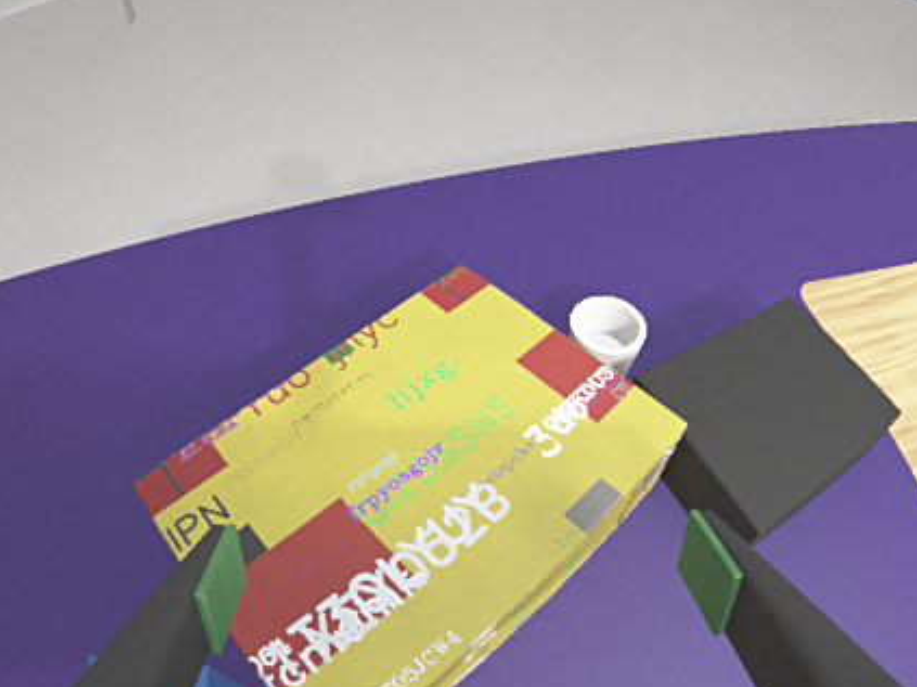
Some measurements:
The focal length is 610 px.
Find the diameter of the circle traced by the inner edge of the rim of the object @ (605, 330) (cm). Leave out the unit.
2.6
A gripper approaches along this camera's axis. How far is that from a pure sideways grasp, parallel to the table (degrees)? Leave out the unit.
49
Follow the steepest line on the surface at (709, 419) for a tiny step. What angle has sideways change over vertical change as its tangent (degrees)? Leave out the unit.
90
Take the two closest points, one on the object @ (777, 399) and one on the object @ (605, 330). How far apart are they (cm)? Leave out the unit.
1.4
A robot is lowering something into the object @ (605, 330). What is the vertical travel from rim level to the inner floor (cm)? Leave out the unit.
1.9
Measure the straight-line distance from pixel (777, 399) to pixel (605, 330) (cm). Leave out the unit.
8.2
